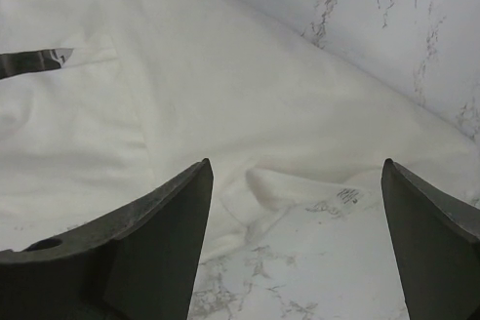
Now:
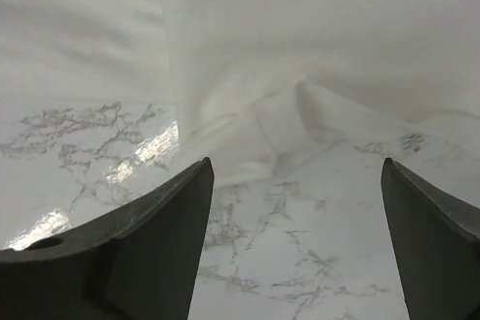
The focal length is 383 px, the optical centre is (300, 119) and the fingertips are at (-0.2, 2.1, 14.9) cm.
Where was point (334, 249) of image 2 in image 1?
[310, 296]
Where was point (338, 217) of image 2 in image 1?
[307, 268]
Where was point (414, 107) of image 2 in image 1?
[340, 171]
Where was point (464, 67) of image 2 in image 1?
[370, 134]
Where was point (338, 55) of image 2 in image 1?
[272, 145]
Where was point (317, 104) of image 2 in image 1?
[265, 183]
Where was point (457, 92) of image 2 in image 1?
[369, 153]
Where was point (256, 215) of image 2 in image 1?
[241, 279]
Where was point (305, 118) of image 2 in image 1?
[259, 195]
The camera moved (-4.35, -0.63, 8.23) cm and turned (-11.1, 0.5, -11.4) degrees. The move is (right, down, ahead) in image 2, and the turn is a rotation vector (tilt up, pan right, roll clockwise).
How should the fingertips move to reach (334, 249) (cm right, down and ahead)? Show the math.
In image 1: (310, 296)
Lens distortion: small
With the camera's turn undone = (310, 296) rotated by (11.1, -0.5, 11.4) degrees = (280, 211)
Parallax in x = 280 - 334 = -54 px
Pixels from centre = 280 - 300 = -20 px
Depth = (focal length × move right - pixels from centre × move ahead) / parallax = (383 × (-4.35) - (-20) × 8.23) / (-54) = (-1666.05 - (-164.6)) / (-54) = -1501.45 / (-54) = 27.8 cm
Right of the camera = (x - centre x) × depth / focal length = (334 - 300) × 27.8 / 383 = 2.5 cm
Down from the camera = (y - centre y) × depth / focal length = (249 - 119) × 27.8 / 383 = 9.4 cm
From the fingertips = (right, down, depth) - fingertips = (2.5, 9.4, 27.8) - (-0.2, 2.1, 14.9) = (2.7, 7.3, 12.9) cm
Between the fingers? no
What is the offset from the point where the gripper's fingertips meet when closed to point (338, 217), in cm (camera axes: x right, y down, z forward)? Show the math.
In image 1: (307, 268)
Lens distortion: small
With the camera's turn undone = (307, 268) rotated by (11.1, -0.5, 11.4) degrees = (282, 186)
Parallax in x = 282 - 338 = -56 px
Pixels from centre = 282 - 300 = -18 px
Depth = (focal length × move right - pixels from centre × move ahead) / parallax = (383 × (-4.35) - (-18) × 8.23) / (-56) = (-1666.05 - (-148.14)) / (-56) = -1517.91 / (-56) = 27.1 cm
Right of the camera = (x - centre x) × depth / focal length = (338 - 300) × 27.1 / 383 = 2.7 cm
Down from the camera = (y - centre y) × depth / focal length = (217 - 119) × 27.1 / 383 = 6.9 cm
From the fingertips = (right, down, depth) - fingertips = (2.7, 6.9, 27.1) - (-0.2, 2.1, 14.9) = (2.9, 4.8, 12.2) cm
Between the fingers? no
